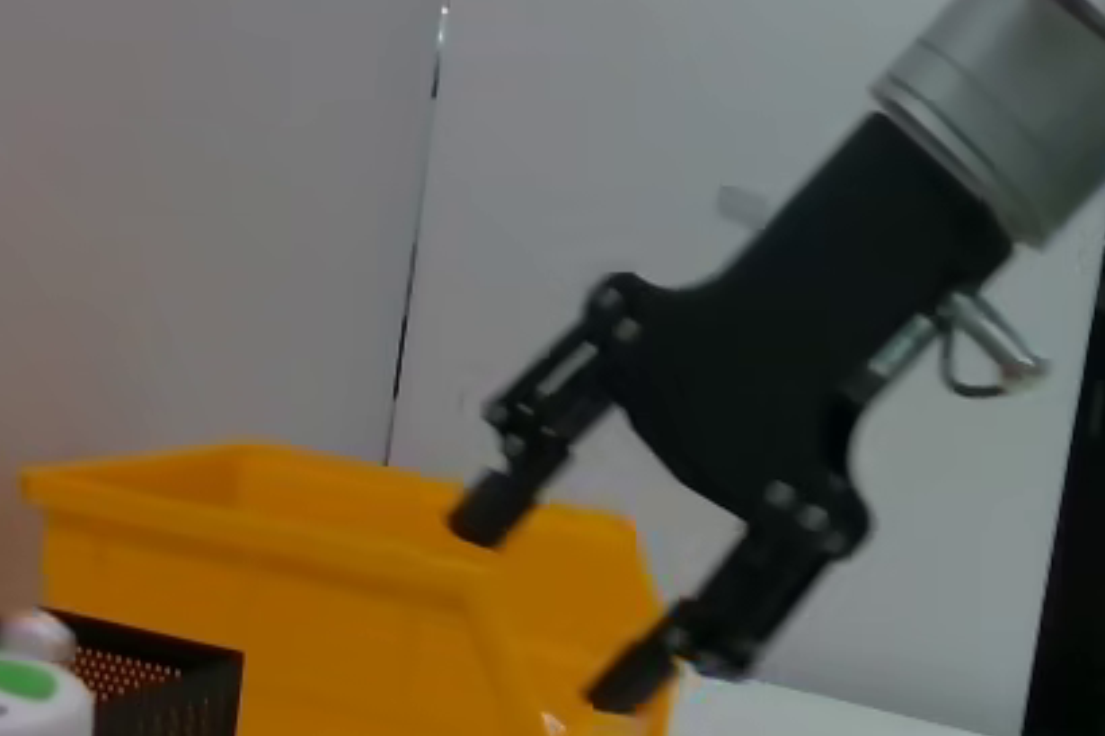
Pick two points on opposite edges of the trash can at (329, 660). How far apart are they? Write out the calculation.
Physical span ≈ 23.4 cm
Opposite edges: (46, 600), (665, 732)
Span in pixels = sqrt((665 - 46)^2 + (732 - 600)^2) = 633 px
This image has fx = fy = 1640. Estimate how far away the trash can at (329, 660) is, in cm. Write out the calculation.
Depth = focal length * physical span / span in pixels = 1640 * 23.4 / 633 = 60.6 cm
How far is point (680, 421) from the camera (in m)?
0.417
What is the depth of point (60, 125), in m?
0.655
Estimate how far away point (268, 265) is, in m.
0.819
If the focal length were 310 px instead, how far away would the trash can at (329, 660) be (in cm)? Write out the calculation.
Depth = focal length * physical span / span in pixels = 310 * 23.4 / 633 = 11.5 cm
